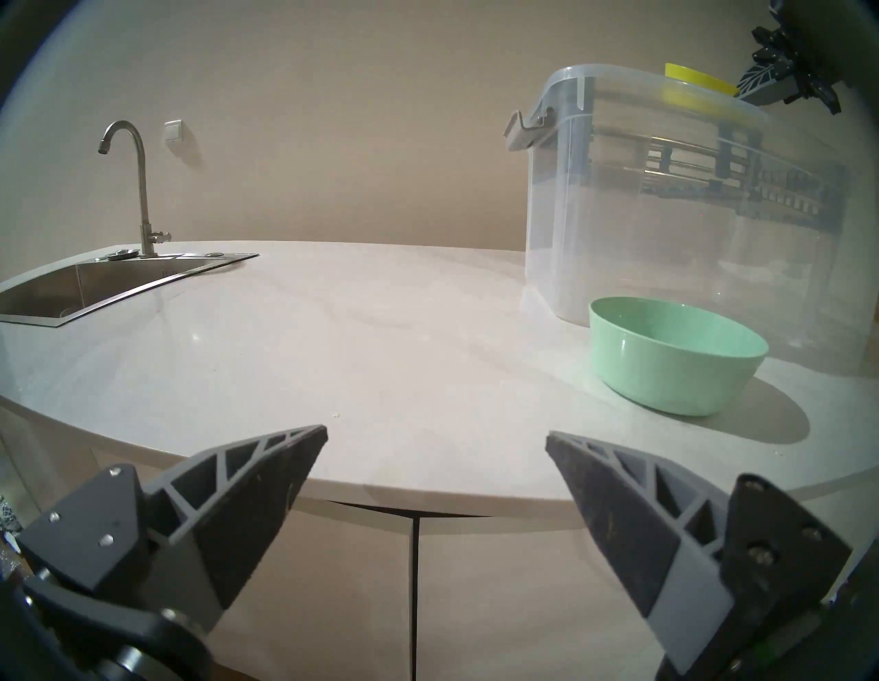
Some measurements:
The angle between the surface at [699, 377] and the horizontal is 76°.
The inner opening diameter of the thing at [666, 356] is 11.2 cm.
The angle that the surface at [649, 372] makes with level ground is 73°.
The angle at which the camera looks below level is 22°.
